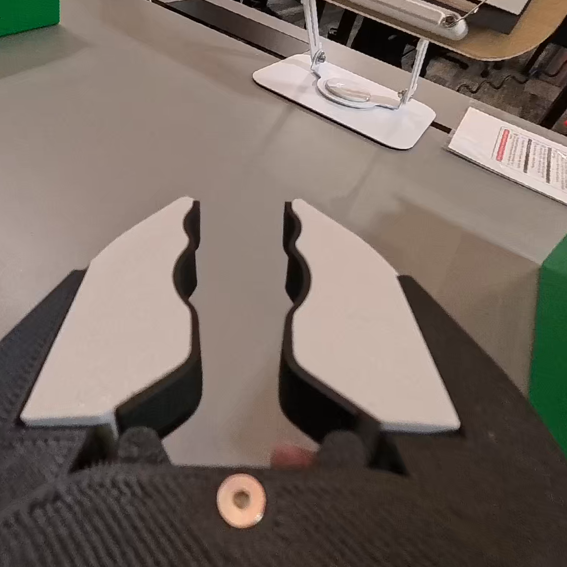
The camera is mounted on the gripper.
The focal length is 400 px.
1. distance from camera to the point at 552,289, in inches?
13 in.
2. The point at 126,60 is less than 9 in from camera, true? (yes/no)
No.
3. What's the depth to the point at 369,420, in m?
0.07 m.
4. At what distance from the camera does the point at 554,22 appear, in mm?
330 mm.
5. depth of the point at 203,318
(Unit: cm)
25 cm.
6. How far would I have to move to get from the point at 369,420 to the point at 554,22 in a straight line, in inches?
16 in.
